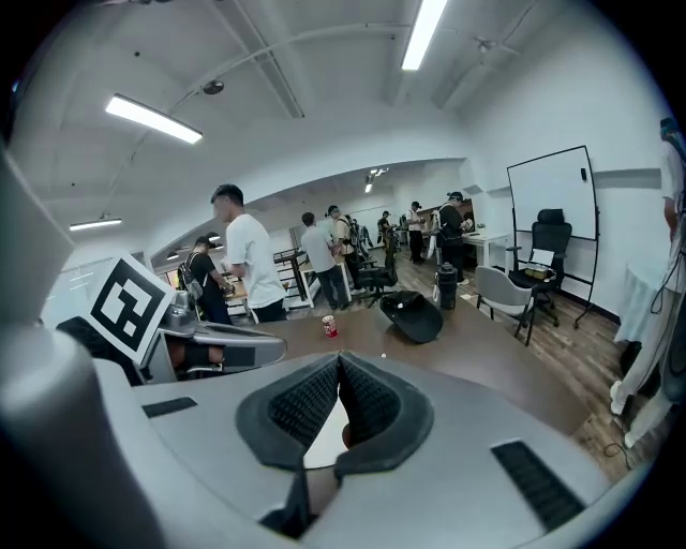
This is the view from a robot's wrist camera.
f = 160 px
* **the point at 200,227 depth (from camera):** 2.78 meters
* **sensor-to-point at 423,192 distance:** 4.21 meters
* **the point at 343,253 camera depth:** 2.84 meters
